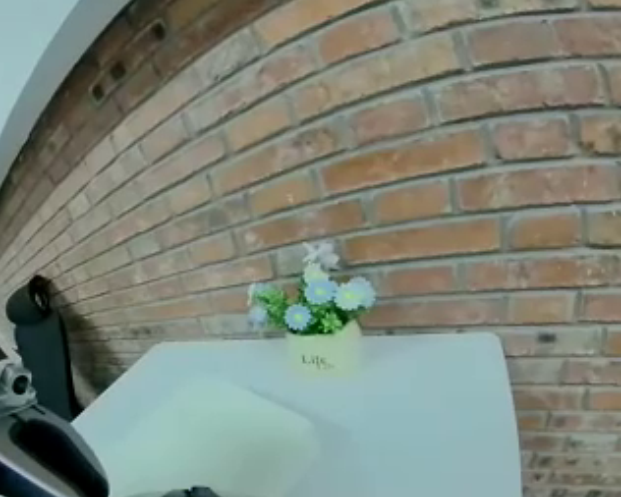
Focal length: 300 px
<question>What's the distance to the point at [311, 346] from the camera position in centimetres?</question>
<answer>45.4 centimeters</answer>
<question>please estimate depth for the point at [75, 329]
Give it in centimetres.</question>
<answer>92.2 centimeters</answer>
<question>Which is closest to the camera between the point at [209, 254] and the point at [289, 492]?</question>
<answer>the point at [289, 492]</answer>
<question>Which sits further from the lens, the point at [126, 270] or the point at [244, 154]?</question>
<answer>the point at [126, 270]</answer>
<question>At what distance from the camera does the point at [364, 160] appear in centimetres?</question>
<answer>47.1 centimeters</answer>
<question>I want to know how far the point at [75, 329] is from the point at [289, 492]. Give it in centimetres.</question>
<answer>113.1 centimeters</answer>
